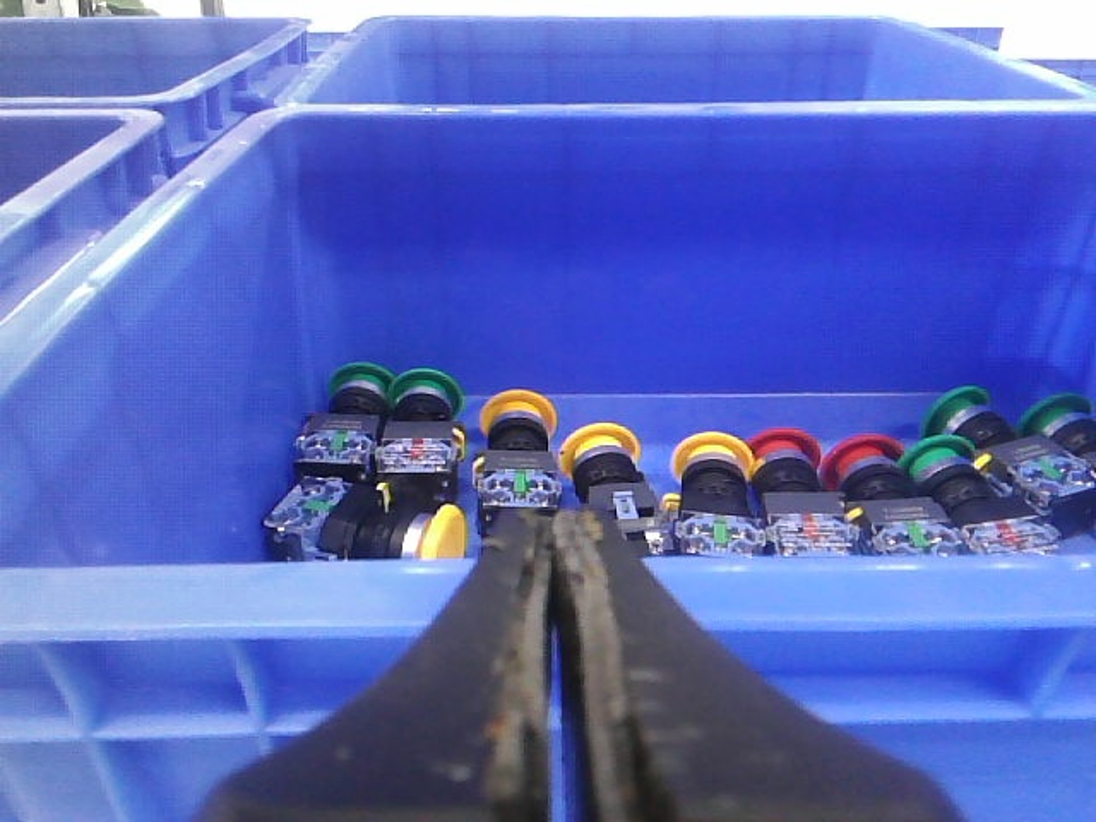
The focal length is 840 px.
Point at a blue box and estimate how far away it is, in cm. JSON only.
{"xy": [423, 60], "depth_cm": 68.0}
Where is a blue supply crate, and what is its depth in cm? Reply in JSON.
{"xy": [740, 269], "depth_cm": 44.0}
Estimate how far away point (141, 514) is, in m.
0.246
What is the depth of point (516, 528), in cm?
10.5
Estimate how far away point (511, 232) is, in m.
0.425
